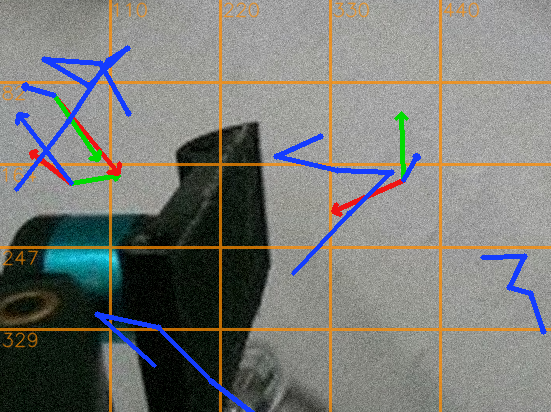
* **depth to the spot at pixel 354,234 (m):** 0.180
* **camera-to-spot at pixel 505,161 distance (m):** 0.190
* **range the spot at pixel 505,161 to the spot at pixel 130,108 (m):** 0.110
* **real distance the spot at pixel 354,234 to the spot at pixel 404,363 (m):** 0.038
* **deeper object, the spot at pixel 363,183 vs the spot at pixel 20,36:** spot at pixel 20,36
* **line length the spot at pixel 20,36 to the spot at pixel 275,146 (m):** 0.092
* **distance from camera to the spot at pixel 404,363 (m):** 0.159
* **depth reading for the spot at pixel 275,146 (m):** 0.198
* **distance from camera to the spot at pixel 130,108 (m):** 0.209
